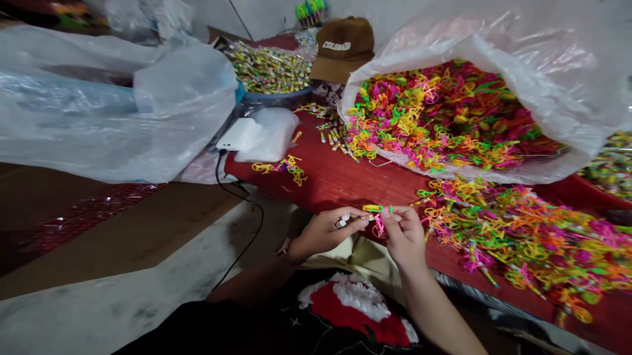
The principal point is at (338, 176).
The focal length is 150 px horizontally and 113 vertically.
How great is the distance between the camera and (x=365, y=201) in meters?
0.41

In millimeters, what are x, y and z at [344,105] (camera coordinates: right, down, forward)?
(16, -256, 419)

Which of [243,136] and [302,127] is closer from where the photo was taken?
[243,136]

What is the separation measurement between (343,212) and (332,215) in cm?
2.0

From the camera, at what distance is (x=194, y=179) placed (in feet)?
1.36

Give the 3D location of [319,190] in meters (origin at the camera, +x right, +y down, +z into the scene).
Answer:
(-0.054, 0.047, 0.417)

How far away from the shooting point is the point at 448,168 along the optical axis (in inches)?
18.51

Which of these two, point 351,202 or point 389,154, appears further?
point 389,154

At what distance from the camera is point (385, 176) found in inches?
18.15

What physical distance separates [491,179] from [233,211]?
1.16 metres

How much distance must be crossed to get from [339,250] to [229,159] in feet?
1.50

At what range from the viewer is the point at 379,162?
0.50 metres

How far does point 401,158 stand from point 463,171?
18.5cm

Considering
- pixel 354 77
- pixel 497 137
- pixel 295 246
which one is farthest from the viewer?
pixel 497 137

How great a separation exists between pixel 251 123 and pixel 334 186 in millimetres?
367

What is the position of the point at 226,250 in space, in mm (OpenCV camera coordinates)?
(-605, 518, 829)

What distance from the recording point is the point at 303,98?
56.4cm

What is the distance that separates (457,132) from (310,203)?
56.2 centimetres

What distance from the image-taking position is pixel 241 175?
42.3 centimetres

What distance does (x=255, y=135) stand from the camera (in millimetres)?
458

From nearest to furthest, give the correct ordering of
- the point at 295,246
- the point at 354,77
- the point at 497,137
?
the point at 295,246 < the point at 354,77 < the point at 497,137

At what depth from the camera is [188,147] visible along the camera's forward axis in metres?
0.36

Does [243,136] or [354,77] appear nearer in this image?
[354,77]
